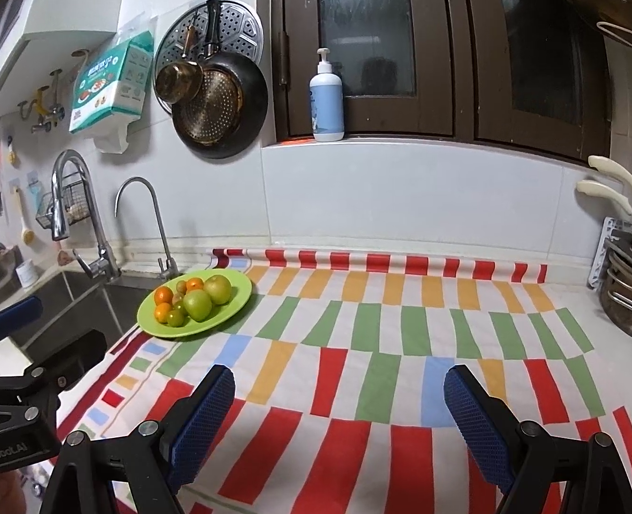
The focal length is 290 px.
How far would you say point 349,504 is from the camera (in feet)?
0.581

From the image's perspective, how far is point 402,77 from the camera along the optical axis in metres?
0.481

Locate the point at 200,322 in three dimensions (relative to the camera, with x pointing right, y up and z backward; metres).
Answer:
(-0.189, -0.101, -0.438)

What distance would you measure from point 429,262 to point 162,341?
0.488 meters

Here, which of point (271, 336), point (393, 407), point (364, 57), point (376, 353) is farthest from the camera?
point (364, 57)

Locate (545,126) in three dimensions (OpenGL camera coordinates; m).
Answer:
(0.460, 0.288, -0.416)

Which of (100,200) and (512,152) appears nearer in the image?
(512,152)

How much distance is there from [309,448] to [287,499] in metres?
0.060

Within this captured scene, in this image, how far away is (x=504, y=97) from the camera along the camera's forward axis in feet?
1.397

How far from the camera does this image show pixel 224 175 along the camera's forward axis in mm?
588

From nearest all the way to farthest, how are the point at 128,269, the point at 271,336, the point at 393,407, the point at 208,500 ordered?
the point at 208,500 → the point at 393,407 → the point at 271,336 → the point at 128,269

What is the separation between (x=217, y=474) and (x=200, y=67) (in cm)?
63.3

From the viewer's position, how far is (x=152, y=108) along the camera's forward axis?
560 millimetres

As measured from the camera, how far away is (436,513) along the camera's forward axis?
0.506ft

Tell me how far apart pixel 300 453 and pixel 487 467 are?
0.224 meters

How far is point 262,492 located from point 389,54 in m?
0.700

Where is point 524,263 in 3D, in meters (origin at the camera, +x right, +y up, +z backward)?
(0.406, -0.004, -0.464)

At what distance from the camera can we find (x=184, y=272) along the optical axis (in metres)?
0.646

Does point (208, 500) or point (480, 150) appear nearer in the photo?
point (208, 500)

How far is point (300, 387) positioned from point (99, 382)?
1.018 feet

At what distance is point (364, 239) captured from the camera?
1.858 ft

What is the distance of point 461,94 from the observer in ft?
1.493

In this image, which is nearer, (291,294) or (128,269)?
(291,294)
